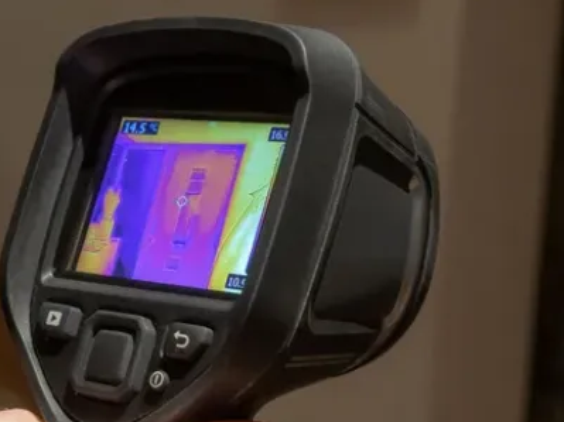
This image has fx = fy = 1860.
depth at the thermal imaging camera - 52.2cm.
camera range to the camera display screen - 53.3cm.
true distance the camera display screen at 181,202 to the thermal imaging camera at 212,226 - 1.6cm.
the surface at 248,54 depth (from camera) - 51.9cm.
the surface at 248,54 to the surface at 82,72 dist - 5.6cm.
